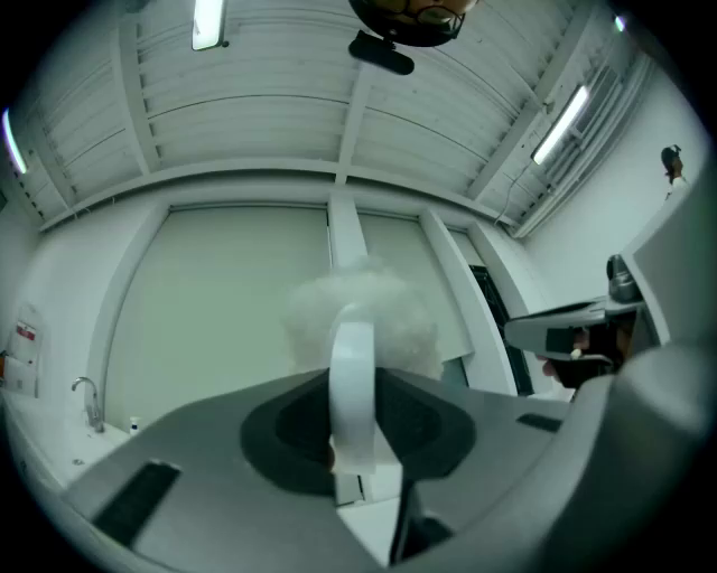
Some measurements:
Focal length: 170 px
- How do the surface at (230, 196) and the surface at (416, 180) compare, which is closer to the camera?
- The surface at (230, 196) is nearer.
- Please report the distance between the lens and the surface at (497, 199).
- Around 6.3 ft.
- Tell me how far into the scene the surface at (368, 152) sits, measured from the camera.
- About 4.4 ft from the camera.
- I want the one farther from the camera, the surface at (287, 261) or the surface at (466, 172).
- The surface at (466, 172) is further away.
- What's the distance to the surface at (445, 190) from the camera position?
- It's 5.3 ft away.
